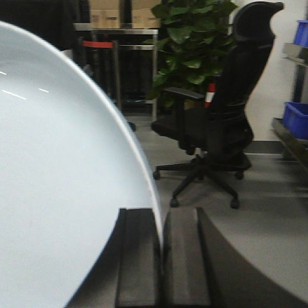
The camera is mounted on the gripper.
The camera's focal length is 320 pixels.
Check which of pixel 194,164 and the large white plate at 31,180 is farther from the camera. pixel 194,164
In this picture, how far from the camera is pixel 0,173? 16.0 cm
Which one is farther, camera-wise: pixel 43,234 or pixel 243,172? pixel 243,172
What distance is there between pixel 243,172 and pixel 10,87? 235.5 cm
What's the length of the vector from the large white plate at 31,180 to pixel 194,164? 209.4 cm
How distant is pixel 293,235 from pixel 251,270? 190.0 cm
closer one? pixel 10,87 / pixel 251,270 pixel 251,270
